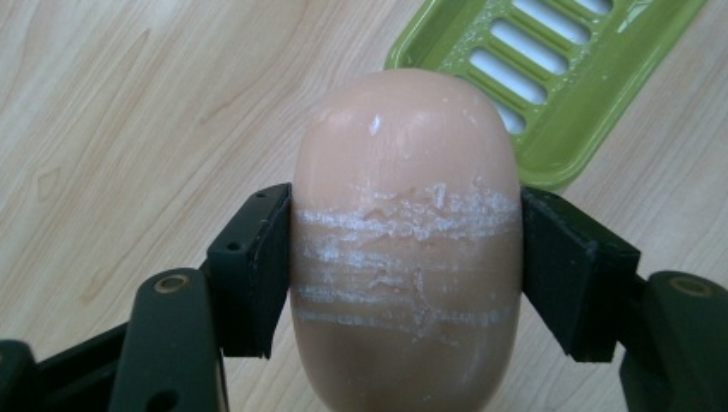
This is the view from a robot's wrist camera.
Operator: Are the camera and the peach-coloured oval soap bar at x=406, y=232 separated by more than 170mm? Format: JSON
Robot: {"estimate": false}
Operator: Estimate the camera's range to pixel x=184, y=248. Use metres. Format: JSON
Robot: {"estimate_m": 0.199}
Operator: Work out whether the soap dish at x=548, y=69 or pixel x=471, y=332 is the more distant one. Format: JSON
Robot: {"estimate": "soap dish at x=548, y=69"}
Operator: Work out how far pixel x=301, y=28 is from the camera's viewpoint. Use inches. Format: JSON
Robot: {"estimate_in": 7.8}
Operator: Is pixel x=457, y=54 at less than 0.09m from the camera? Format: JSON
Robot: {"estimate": false}
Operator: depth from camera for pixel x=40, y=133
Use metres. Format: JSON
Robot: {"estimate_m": 0.211}
